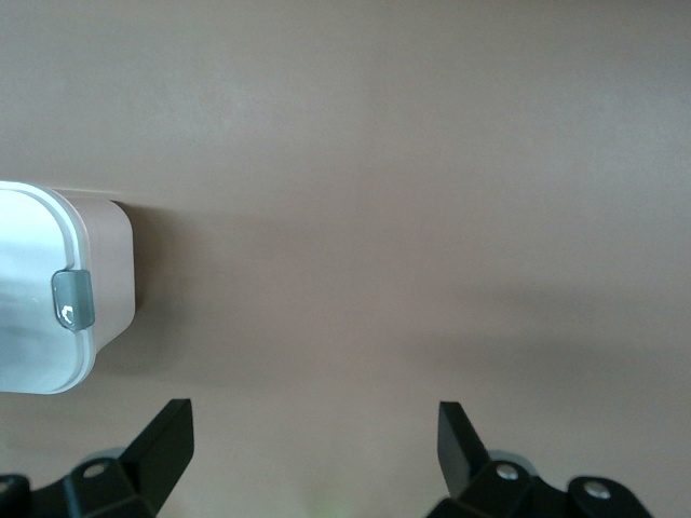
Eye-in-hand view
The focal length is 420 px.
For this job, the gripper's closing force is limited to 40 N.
> What distance is there between pixel (x=238, y=137) and the box near (x=103, y=275) in inches?
9.3 inches
> Order the box near (x=103, y=275) and pixel (x=564, y=340) by distance to the camera: which is closest?
the box near (x=103, y=275)
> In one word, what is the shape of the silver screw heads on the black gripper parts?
Round
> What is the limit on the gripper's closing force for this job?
40 N
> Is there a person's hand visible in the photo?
No, there isn't
> Camera-to-pixel (x=238, y=137) range in inches?
21.6 inches
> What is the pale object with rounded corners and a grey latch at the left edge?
A lidded plastic container
